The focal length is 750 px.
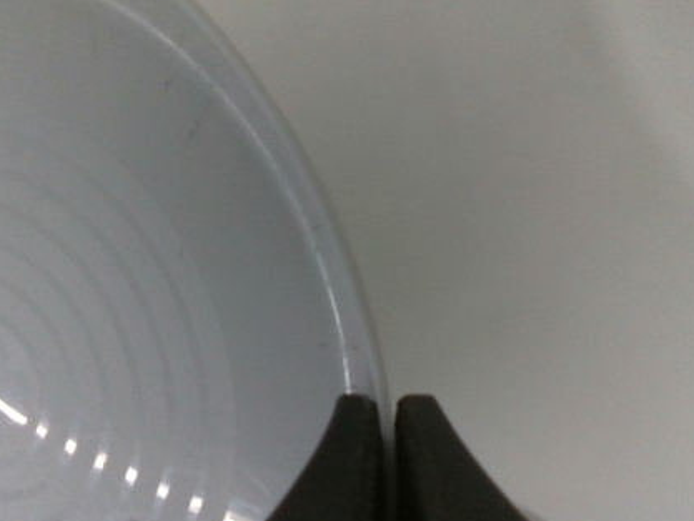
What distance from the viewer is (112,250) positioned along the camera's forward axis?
0.419 ft

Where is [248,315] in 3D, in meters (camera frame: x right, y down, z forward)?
(-0.016, 0.009, 0.126)

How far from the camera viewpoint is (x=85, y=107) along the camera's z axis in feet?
0.415

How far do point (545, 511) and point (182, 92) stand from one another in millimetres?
142

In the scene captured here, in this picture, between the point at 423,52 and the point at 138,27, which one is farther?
the point at 423,52

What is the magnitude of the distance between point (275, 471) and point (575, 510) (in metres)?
0.102

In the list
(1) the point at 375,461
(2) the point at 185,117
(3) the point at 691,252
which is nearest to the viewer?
(1) the point at 375,461

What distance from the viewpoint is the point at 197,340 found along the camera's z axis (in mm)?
127

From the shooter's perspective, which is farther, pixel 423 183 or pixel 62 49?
pixel 423 183

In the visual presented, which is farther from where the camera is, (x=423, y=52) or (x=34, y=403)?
(x=423, y=52)

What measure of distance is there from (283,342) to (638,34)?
0.421ft

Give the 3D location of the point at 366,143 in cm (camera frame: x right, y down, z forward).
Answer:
(0.5, -3.2, 20.7)

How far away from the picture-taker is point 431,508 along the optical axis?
0.084 meters

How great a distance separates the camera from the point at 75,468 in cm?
13.5

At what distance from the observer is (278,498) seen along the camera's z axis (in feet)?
0.417

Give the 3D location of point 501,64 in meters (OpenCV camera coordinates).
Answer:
(0.041, -0.052, 0.200)

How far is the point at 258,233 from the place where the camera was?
124 millimetres

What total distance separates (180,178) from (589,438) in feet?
0.419

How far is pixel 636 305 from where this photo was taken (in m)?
0.192

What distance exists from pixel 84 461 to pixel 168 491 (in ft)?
0.055

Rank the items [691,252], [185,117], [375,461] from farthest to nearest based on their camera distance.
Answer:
1. [691,252]
2. [185,117]
3. [375,461]

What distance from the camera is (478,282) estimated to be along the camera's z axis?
7.90 inches

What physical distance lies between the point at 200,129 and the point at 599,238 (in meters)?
0.114
